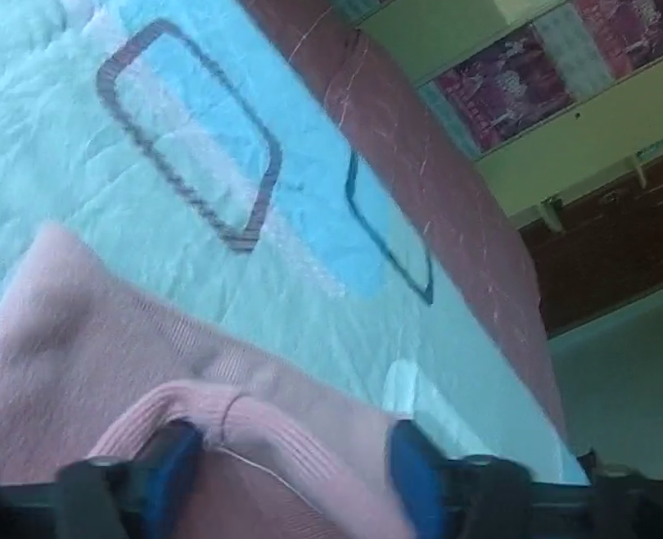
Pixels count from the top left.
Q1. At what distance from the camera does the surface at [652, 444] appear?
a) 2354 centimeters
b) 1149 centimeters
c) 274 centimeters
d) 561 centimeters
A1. c

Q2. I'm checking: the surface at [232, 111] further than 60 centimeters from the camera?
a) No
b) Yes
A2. a

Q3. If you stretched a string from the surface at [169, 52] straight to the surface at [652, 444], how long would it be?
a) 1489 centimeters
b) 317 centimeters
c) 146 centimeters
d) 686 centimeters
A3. b

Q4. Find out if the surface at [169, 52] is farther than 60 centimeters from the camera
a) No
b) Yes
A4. a

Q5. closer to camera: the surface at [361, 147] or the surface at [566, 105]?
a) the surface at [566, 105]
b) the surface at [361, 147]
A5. b

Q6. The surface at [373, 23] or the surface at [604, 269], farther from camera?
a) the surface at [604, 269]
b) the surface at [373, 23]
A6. a

